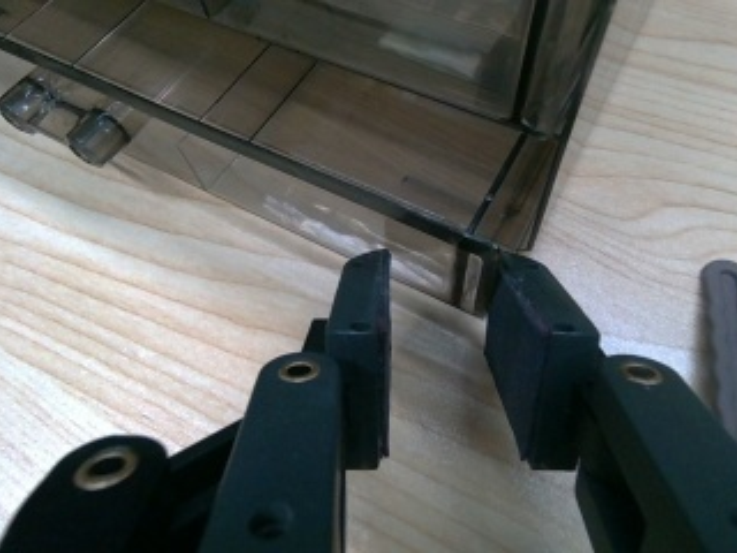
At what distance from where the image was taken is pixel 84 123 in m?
0.121

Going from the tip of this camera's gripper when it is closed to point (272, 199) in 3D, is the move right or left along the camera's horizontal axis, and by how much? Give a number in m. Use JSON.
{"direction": "left", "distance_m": 0.038}

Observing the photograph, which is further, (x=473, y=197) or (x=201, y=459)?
(x=473, y=197)

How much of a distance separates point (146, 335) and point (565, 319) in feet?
0.320

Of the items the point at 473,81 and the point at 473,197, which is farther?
the point at 473,197

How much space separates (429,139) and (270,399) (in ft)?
0.271

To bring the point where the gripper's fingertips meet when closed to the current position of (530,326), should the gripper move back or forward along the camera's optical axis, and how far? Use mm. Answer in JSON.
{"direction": "back", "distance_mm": 38}

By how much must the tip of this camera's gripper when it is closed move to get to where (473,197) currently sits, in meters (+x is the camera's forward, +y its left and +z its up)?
(0.001, -0.008, 0.025)

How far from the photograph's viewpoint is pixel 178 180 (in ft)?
0.470

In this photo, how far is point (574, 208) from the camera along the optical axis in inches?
4.89

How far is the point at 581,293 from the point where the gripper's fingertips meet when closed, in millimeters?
34

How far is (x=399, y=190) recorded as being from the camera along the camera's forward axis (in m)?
0.115

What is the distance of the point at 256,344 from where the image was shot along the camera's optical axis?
0.119 m

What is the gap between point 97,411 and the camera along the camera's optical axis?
0.117m

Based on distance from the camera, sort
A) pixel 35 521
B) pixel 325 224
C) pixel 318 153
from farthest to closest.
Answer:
1. pixel 318 153
2. pixel 325 224
3. pixel 35 521

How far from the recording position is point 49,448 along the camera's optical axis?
114 mm

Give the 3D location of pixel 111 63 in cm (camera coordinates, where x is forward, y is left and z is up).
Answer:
(16.4, 8.1, 6.8)

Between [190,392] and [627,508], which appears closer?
[627,508]

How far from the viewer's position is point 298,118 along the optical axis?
13.7 cm

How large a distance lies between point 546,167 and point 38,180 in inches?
5.54

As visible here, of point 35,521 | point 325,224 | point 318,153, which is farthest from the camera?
point 318,153

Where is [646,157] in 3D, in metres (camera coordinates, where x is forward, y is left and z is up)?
(0.128, -0.074, 0.032)

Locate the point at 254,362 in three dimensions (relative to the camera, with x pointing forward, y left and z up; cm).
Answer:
(11.7, 2.6, -2.0)

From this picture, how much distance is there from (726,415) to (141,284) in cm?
13.5

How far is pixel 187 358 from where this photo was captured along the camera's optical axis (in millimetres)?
119

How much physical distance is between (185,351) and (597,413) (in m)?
0.092

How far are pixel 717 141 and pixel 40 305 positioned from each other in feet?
0.597
